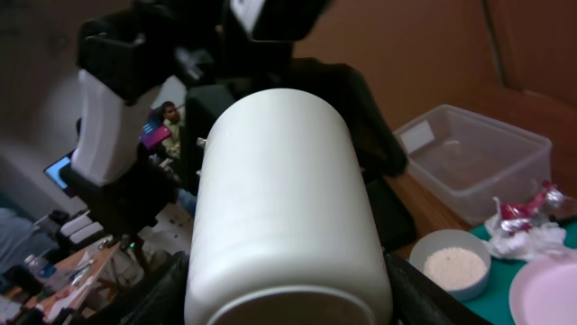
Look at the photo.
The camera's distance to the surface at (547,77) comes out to 0.718 m.
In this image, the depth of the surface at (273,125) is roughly 0.099 m.
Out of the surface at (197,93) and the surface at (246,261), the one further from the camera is the surface at (197,93).
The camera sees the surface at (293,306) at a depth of 0.068 m.
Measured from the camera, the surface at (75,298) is 1.422 m away.
